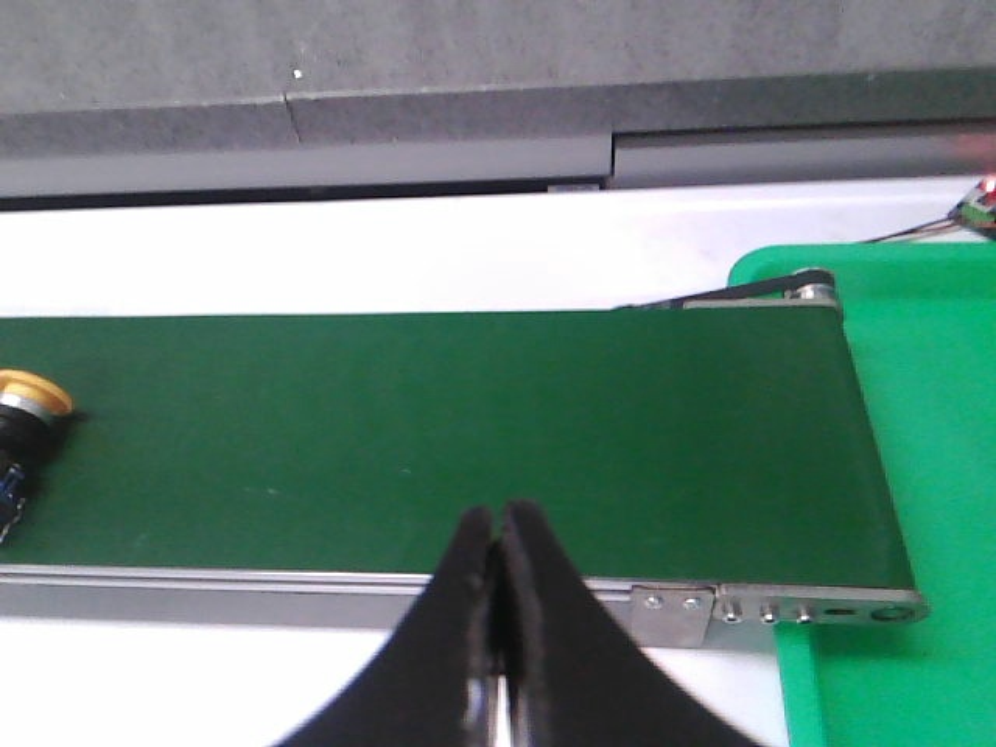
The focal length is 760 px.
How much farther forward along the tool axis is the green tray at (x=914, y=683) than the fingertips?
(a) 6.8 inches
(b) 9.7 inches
a
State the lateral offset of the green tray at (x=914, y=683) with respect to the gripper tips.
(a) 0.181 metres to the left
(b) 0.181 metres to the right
b
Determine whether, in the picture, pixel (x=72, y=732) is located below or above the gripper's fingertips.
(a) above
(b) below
b
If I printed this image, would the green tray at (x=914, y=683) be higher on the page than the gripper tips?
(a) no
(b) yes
a
